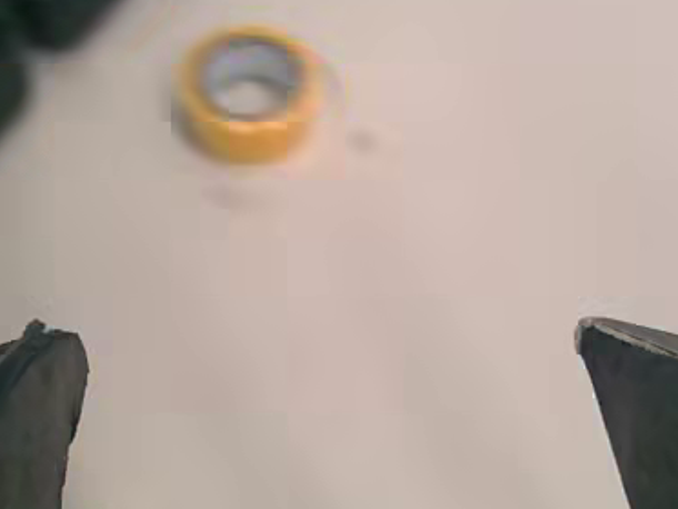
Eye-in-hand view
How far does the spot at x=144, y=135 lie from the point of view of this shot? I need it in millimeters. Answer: About 244 millimeters.
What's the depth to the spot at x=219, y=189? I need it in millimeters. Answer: About 235 millimeters.
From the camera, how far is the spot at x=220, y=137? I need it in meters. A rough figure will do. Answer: About 0.24 meters.
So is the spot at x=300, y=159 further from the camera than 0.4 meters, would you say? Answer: Nope.
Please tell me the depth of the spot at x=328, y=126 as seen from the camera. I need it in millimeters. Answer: About 250 millimeters.
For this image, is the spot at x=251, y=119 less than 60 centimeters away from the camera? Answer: Yep.
